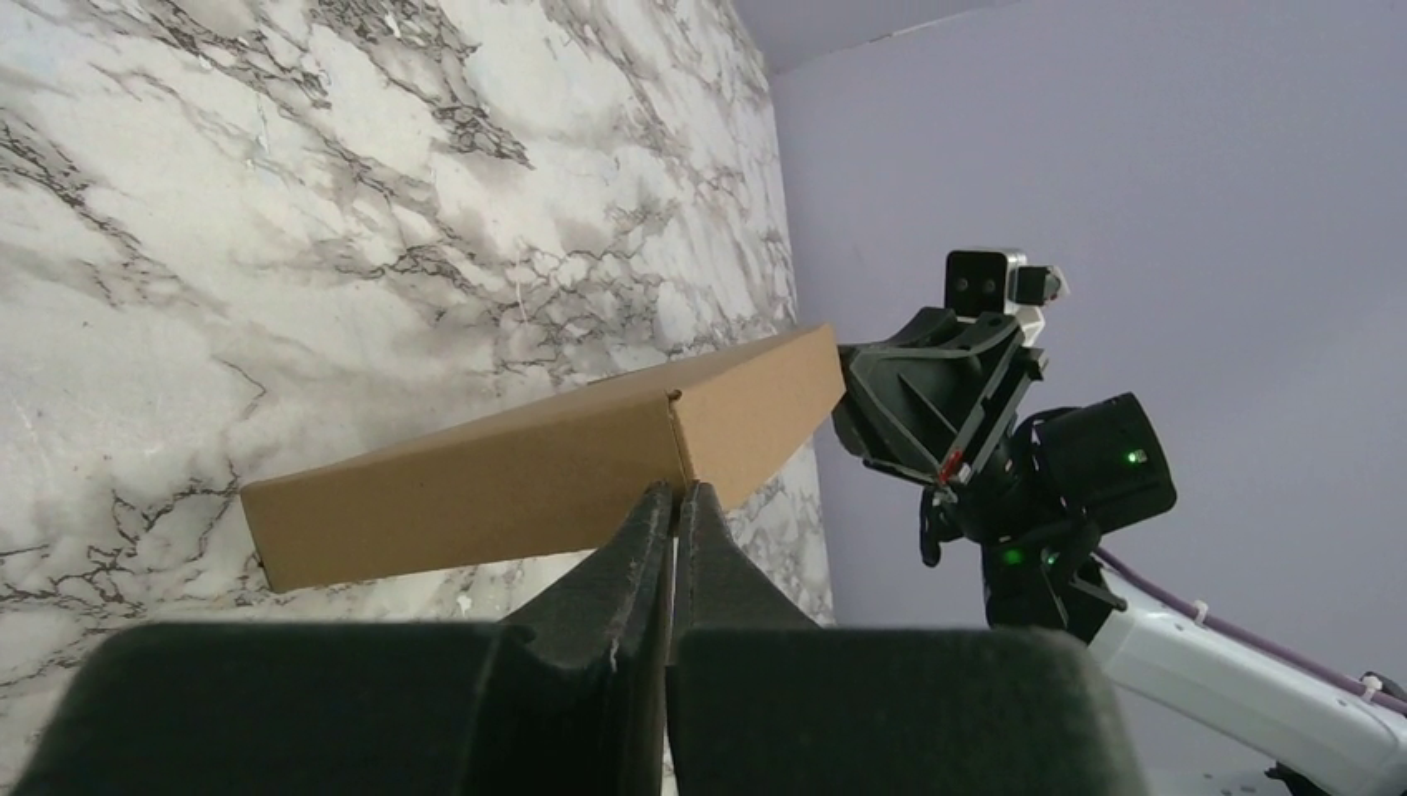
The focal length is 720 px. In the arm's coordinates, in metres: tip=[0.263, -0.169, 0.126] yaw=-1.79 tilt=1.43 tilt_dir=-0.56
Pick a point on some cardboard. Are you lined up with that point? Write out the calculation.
Cardboard: pixel (520, 485)
Spot straight below the gripper: (506, 512)
Offset right in the image: about -0.004 m
Offset up in the image: about 0.004 m
Image right, in the arm's axes = (cos(yaw), sin(yaw)) = (cos(-1.79), sin(-1.79)) = (-0.217, -0.976)
Image up, in the arm's axes = (-sin(yaw), cos(yaw)) = (0.976, -0.217)
Move = offset right * image right + offset up * image up = -0.004 * (-0.217, -0.976) + 0.004 * (0.976, -0.217) = (0.005, 0.003) m
New position = tip + move = (0.263, -0.169) + (0.005, 0.003) = (0.268, -0.166) m
Distance to move = sqrt(0.005^2 + 0.003^2) = 0.006 m
Lined up (within 0.02 m)? 0.006 < 0.02, so yes
